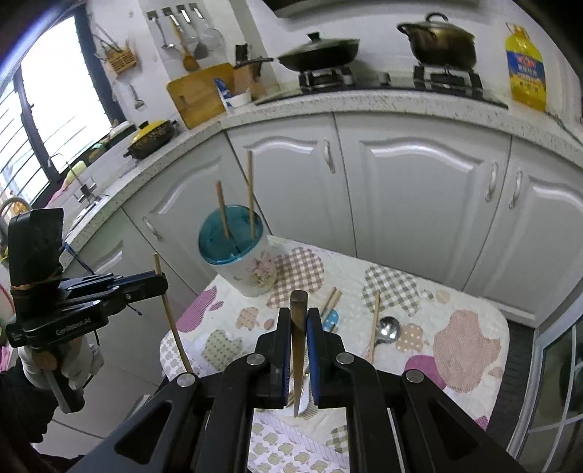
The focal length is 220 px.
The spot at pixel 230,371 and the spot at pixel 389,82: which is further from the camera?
The spot at pixel 389,82
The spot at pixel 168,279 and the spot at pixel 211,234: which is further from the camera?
The spot at pixel 168,279
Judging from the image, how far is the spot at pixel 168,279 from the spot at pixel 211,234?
About 45.8 cm
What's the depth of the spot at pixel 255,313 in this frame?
About 39.8 cm
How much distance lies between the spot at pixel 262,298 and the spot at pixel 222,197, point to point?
About 20.4 cm
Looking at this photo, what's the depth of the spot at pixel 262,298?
About 41.8 cm
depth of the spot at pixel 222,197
About 39.0 cm
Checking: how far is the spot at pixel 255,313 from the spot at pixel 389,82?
About 65.2 cm
